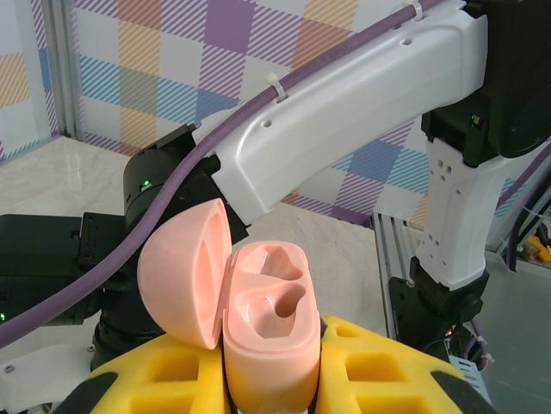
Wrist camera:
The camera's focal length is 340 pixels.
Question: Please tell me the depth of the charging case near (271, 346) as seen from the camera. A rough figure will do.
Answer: 61 mm

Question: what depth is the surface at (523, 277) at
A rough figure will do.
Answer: 689 mm

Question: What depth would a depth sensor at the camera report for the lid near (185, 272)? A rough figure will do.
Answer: 62 mm

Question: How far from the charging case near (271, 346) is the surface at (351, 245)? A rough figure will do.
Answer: 613 mm

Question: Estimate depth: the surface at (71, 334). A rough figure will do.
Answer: 385 mm

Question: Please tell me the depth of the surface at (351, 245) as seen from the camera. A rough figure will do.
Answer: 652 mm

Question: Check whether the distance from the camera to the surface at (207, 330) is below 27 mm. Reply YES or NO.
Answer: NO

